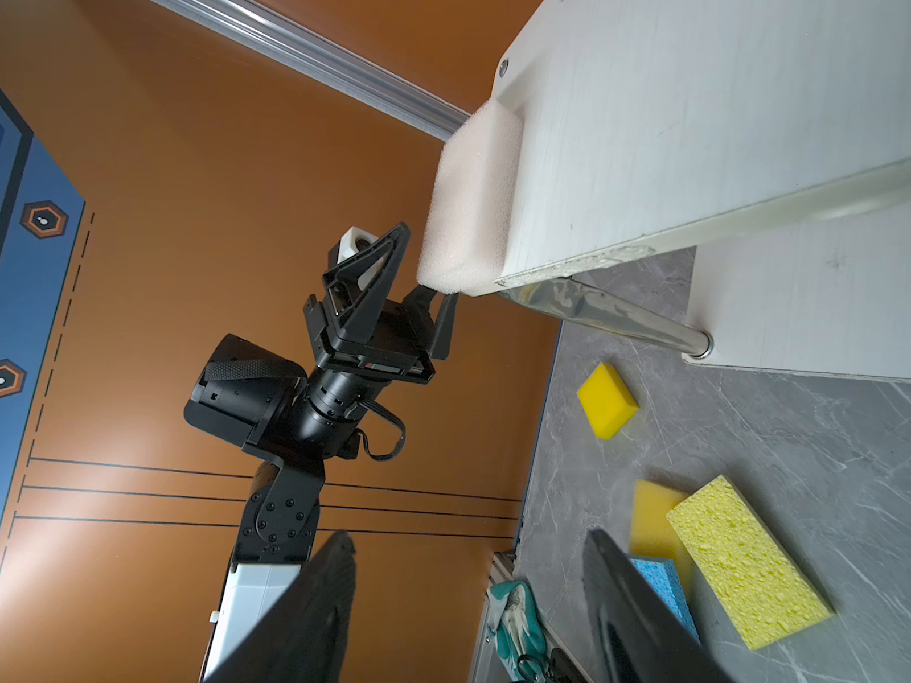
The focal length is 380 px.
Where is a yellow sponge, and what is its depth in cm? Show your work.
Position in the image: (770, 601)
Endpoints: (712, 588), (777, 543)
Span in the image = √((777 − 712)² + (588 − 543)²) = 79 px
Physical span ≈ 7.4 cm
Distance from the camera = focal length × physical span ÷ span in the image = 380 × 7.4 ÷ 79 = 35.6 cm
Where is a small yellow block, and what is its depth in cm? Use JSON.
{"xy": [652, 539], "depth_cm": 45.3}
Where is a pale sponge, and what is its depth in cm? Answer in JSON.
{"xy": [463, 254], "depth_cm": 24.7}
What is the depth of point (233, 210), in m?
0.577
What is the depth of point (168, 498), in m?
0.563
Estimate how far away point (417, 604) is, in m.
0.724
